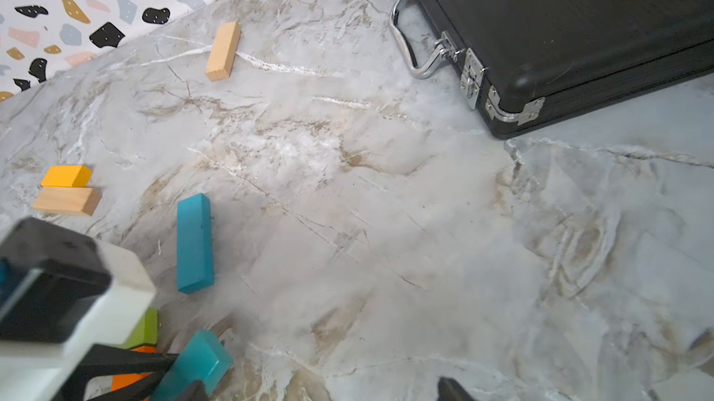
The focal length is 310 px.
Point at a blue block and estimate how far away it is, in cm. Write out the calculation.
Location: (195, 275)
Endpoints: (195, 195), (195, 291)
Size in pixels = 291 - 195 = 96 px
Real size ≈ 9.1 cm
Distance = focal length × real size / size in pixels = 310 × 9.1 / 96 = 29.4 cm
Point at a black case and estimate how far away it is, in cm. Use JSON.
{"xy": [572, 26], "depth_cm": 21.1}
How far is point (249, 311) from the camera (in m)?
0.263
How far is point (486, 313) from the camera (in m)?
0.213
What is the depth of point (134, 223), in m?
0.344
